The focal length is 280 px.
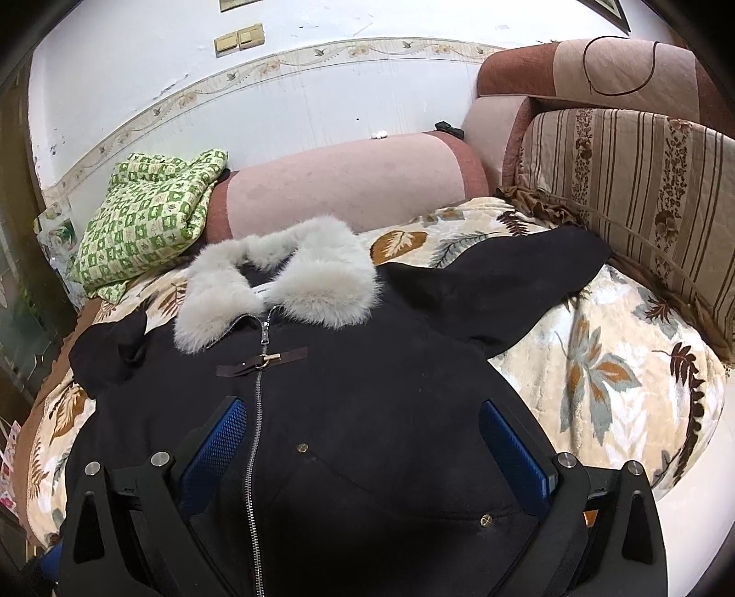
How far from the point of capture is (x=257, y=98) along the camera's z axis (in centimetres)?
66.5

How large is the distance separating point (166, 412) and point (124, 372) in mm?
133

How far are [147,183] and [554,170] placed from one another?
3.801ft

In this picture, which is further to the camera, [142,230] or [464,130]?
[464,130]

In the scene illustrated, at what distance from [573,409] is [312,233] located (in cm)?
44.5

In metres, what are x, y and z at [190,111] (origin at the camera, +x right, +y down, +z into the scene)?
(-0.580, -0.690, 0.627)

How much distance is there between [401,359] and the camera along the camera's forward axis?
11.44 inches

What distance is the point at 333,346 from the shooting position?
0.338m

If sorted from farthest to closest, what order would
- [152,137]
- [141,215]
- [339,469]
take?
[152,137]
[141,215]
[339,469]

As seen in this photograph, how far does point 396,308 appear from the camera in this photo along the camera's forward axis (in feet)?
1.218

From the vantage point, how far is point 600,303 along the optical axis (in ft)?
1.028

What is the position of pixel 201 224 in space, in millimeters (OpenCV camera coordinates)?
(-408, -232, 603)

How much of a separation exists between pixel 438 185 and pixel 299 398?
2.071 ft

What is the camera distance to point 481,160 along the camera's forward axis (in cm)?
71.7

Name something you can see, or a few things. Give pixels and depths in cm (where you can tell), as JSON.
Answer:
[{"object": "striped cushion", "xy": [643, 197]}, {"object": "blanket", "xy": [619, 367]}, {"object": "green patterned cloth", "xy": [147, 215], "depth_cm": 50.5}, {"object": "pink bolster", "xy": [348, 183], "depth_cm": 64.2}]

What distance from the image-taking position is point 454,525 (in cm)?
13.6

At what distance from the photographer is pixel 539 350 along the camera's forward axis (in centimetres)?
28.0

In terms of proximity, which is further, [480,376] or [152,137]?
[152,137]
